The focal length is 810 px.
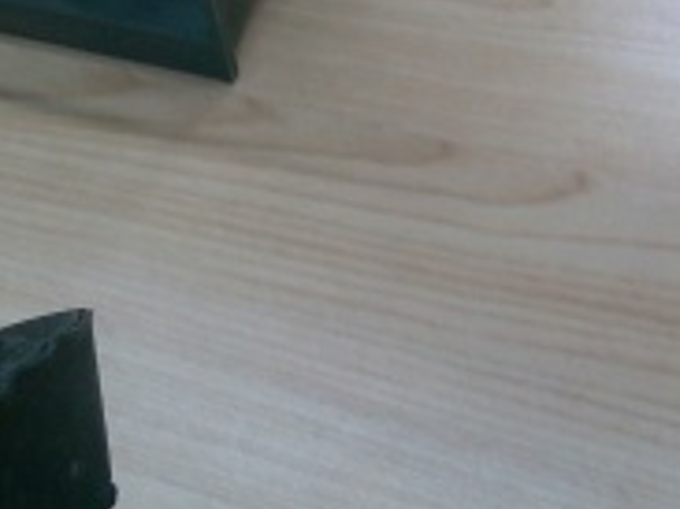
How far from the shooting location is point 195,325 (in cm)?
17.7

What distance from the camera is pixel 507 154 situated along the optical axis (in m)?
0.193

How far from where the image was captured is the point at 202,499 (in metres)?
0.156

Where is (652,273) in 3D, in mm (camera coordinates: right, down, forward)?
(68, 4, 171)

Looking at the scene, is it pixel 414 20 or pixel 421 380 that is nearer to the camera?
pixel 421 380

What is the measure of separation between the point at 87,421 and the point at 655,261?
13.0cm

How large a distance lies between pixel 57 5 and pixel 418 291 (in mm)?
121

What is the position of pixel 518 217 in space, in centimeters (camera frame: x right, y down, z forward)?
(4.1, -0.8, 18.2)

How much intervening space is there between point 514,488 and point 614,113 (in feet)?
0.323

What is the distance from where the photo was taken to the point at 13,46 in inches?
9.05

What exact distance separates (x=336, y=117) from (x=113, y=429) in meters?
0.091

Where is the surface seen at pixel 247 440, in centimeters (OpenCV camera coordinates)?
(-1.8, 3.7, 16.1)

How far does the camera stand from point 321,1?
228 mm

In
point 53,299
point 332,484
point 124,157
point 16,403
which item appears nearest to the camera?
point 16,403

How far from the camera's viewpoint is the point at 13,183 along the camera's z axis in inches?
8.01

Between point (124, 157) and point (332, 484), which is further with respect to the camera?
point (124, 157)

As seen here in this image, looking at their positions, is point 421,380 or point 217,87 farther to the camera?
point 217,87

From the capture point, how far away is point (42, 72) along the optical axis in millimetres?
224

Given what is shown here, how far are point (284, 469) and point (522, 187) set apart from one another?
8.4 centimetres

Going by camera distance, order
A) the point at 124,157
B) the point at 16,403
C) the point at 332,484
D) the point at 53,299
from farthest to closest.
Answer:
1. the point at 124,157
2. the point at 53,299
3. the point at 332,484
4. the point at 16,403

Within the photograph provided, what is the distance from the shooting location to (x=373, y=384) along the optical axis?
16.4 centimetres

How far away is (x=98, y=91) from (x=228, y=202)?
53mm

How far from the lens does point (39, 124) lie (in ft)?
0.701
